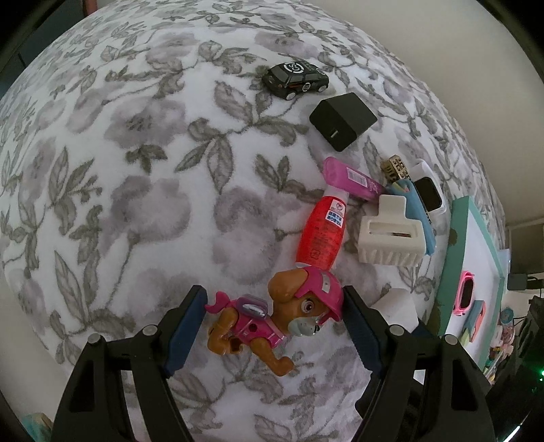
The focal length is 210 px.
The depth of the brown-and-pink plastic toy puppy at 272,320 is 4.0 inches.
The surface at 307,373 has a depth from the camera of 5.2 inches.
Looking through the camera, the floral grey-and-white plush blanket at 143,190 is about 4.8 inches away.
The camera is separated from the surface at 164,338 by 2.7 inches.
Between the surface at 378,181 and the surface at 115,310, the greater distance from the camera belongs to the surface at 378,181.
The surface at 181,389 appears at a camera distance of 4.2 inches.
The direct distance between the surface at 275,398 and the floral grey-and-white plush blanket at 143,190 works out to 7.1 inches.
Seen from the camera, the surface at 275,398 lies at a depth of 4.8 inches.
